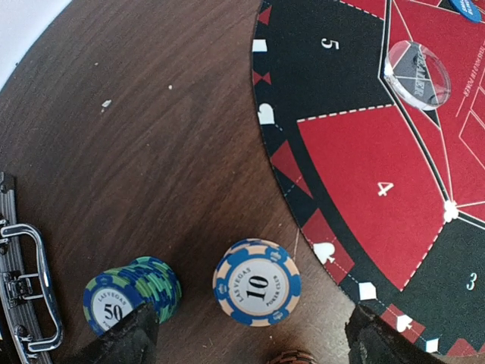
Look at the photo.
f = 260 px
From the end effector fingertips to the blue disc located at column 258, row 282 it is 0.9 in.
